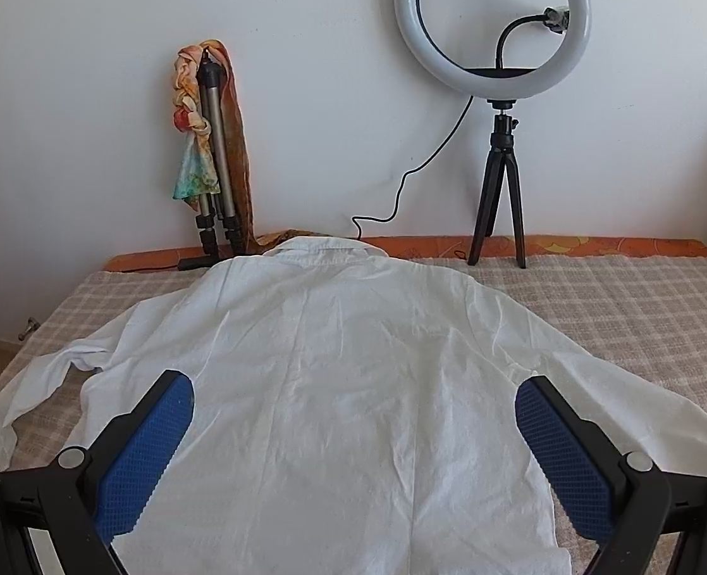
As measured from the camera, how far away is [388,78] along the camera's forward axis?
0.479 meters

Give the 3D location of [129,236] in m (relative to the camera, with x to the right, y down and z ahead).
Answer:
(-0.418, -0.090, 0.640)

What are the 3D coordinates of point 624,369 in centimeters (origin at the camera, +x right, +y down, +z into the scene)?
(25.9, 8.2, 30.4)

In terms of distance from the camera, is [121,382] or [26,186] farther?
[26,186]

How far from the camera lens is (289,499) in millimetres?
257

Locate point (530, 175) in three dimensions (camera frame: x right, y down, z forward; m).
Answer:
(0.273, -0.169, 0.541)

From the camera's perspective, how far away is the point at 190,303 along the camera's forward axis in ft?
1.493

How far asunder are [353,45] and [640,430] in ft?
1.812

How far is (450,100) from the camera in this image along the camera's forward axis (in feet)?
1.606

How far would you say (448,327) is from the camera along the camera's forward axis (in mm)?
415

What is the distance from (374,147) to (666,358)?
1.563ft

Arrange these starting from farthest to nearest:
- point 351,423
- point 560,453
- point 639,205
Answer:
point 639,205, point 351,423, point 560,453

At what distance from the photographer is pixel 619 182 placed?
524 mm

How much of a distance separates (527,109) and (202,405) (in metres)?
0.557

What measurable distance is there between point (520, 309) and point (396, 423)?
0.699 ft

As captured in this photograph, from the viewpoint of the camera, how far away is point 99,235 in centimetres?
64.2

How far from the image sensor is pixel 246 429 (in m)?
0.305

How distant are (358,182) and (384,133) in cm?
8.4

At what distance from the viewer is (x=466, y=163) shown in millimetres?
540

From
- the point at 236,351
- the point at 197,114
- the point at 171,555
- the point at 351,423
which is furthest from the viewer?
the point at 197,114

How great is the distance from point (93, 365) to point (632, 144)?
0.821 meters

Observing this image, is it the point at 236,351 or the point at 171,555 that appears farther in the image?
the point at 236,351

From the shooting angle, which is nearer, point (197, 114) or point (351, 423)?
point (351, 423)
